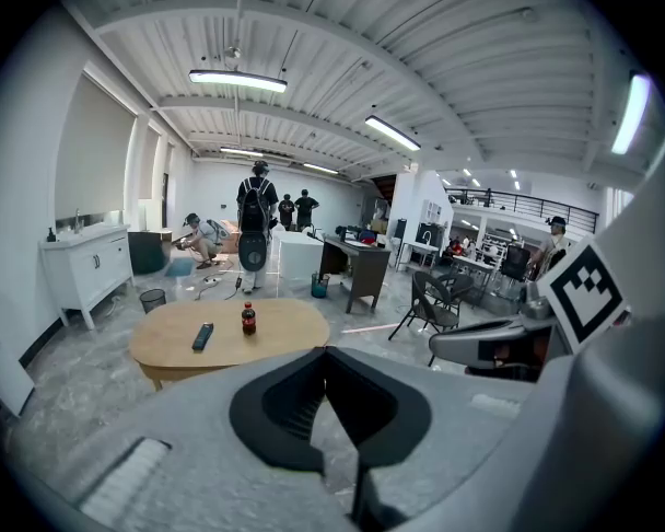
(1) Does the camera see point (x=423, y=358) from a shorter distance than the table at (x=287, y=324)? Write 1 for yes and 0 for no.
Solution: 0
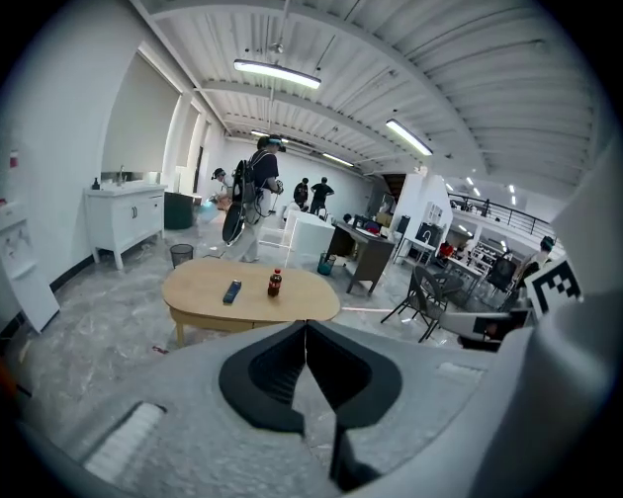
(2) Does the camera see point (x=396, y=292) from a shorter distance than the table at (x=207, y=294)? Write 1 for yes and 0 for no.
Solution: 0
